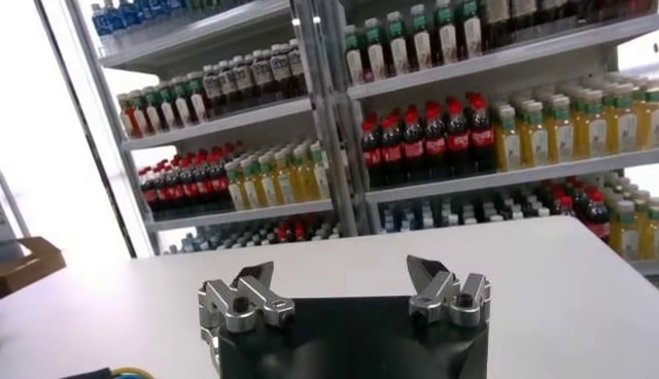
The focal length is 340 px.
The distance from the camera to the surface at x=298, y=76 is 119.9 cm.
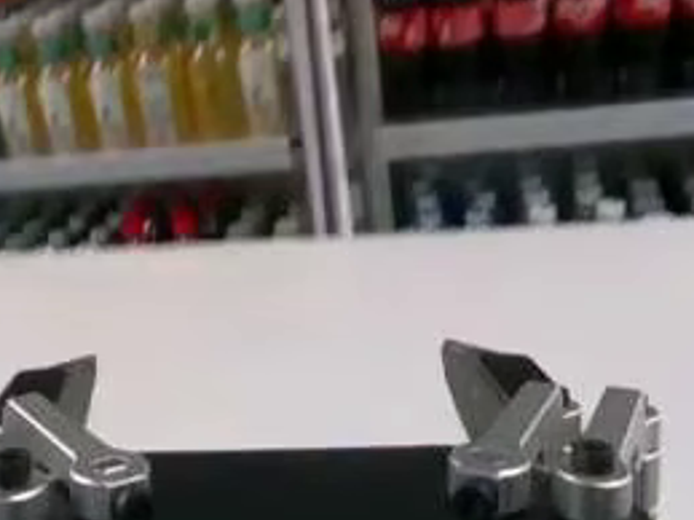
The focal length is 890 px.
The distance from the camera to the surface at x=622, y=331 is 47.4 cm.
